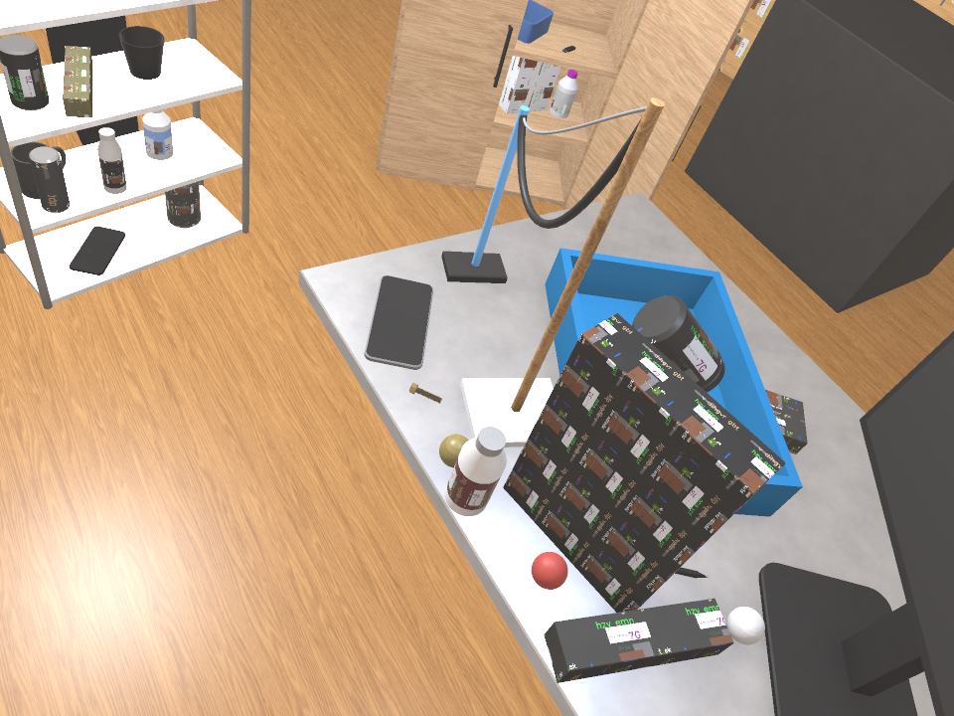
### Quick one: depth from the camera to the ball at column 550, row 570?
The camera is 78.4 cm from the ball at column 550, row 570.

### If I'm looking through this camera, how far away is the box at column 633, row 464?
The camera is 69.5 cm from the box at column 633, row 464.

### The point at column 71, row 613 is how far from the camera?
Around 127.5 cm.

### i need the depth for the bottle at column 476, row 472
78.1 cm, roughly.

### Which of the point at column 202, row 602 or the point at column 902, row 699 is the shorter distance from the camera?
The point at column 902, row 699 sits closer.

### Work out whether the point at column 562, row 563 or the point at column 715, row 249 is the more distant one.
That would be the point at column 715, row 249.

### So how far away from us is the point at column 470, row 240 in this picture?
Maybe 116.5 cm.

